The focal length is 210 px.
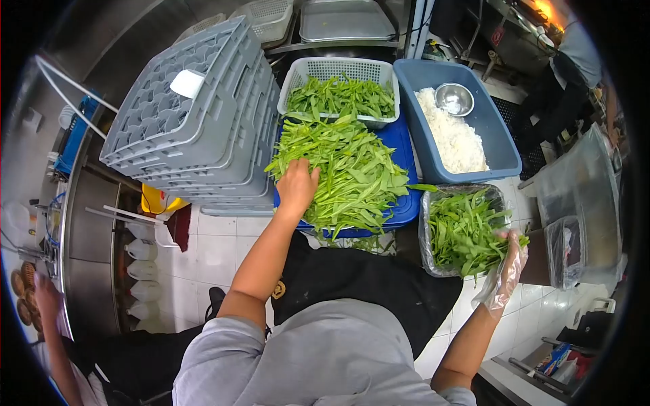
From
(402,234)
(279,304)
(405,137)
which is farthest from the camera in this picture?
(402,234)

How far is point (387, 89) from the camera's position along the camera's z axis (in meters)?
0.616

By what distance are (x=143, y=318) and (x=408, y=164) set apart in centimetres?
169.8

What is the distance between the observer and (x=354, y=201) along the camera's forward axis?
470 mm

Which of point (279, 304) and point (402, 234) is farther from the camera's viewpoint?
point (402, 234)

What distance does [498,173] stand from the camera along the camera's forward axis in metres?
0.439

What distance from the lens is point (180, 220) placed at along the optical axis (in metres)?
1.143

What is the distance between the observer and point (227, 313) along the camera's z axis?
0.960 feet

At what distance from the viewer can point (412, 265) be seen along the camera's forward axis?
0.601 meters

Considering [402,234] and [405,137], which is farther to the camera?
[402,234]

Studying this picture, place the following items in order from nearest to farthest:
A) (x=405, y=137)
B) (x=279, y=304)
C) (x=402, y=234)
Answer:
(x=279, y=304) < (x=405, y=137) < (x=402, y=234)

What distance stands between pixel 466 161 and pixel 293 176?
0.593 m

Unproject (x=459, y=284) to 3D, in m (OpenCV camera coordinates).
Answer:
(0.449, 0.249, 0.517)

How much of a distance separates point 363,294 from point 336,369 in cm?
28.4

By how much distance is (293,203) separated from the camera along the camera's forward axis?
15.99 inches

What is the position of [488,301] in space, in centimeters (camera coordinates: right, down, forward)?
(30.1, 16.9, 24.6)

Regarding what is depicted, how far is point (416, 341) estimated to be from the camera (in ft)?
1.260

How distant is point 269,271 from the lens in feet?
1.190

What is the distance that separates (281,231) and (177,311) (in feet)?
4.234

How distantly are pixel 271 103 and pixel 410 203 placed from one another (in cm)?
61.1

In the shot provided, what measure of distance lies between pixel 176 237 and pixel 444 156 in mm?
1457

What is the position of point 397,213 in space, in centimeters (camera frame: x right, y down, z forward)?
(23.4, 2.2, 58.3)
